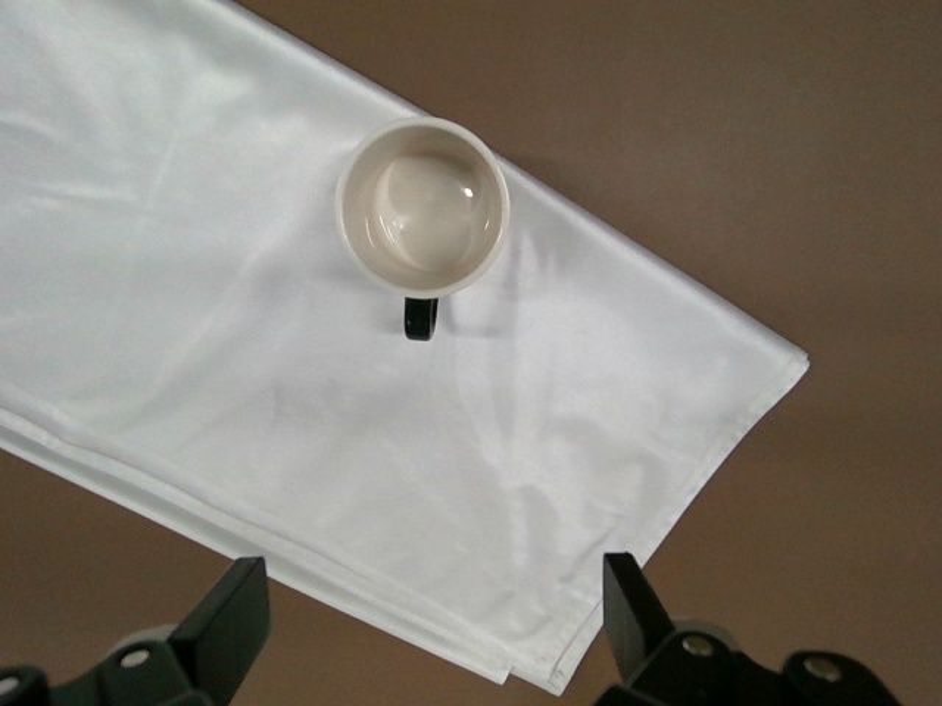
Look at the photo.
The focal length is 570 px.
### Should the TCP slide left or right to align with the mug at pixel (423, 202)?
left

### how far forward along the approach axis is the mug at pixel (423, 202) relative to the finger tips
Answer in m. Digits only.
0.240

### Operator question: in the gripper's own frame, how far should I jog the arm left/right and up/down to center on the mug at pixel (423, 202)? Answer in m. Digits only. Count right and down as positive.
-0.022, -0.137

